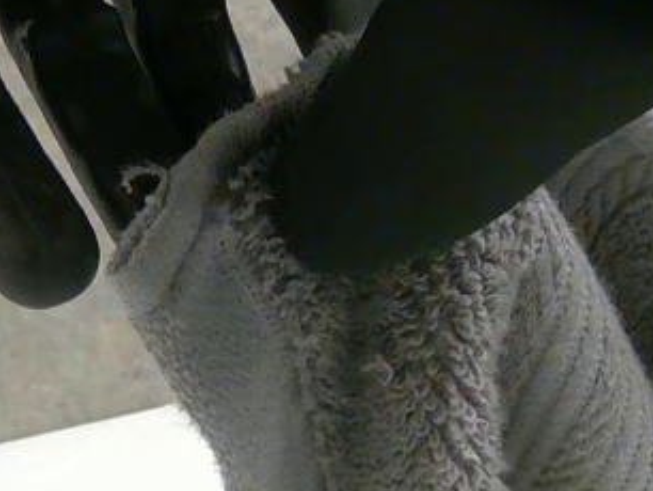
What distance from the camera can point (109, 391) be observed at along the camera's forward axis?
25.23 inches

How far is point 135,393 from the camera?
64.7 centimetres

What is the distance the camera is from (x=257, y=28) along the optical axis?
0.618 metres

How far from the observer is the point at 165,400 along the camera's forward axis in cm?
65.4

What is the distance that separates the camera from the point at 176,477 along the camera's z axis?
21.97 inches

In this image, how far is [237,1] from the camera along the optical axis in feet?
1.999

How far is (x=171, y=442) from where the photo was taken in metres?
0.600

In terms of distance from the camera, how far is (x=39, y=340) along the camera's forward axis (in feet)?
2.021

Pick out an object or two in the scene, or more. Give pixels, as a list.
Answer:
- towel [438,481]
